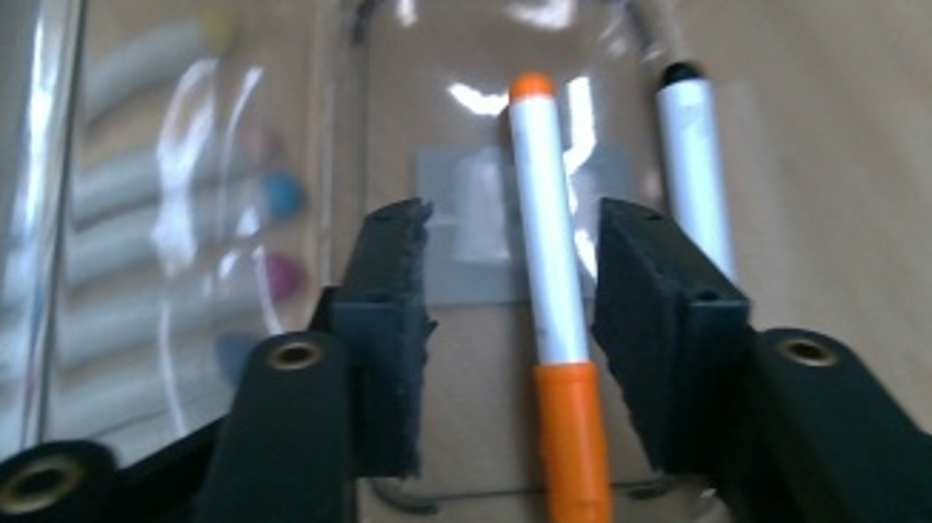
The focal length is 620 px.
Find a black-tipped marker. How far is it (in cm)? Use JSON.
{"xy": [696, 170], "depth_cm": 19.3}
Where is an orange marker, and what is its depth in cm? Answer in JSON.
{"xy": [553, 304], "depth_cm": 18.1}
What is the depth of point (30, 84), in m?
0.065
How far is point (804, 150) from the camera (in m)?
0.217
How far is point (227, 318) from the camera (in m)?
0.173
